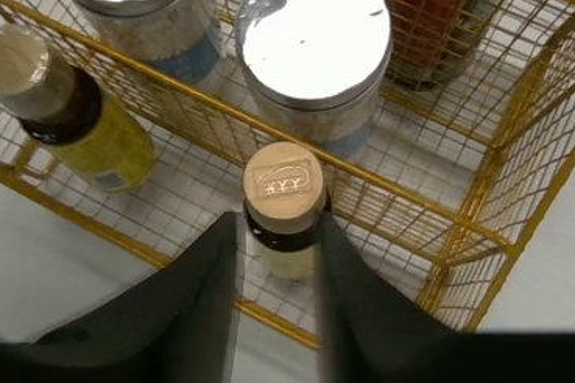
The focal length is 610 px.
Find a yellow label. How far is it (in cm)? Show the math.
Position in the image: (112, 158)
Opposite edges: (82, 176), (136, 122)
Span in the image = √((136 − 82)² + (176 − 122)²) = 76 px
Real span ≈ 3.7 cm
Depth = focal length × real span ÷ span in the image = 610 × 3.7 ÷ 76 = 29.7 cm
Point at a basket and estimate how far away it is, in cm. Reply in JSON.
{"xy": [515, 148], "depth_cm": 35.7}
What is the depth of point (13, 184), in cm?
28.3
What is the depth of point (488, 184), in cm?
37.2
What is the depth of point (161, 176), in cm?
39.8
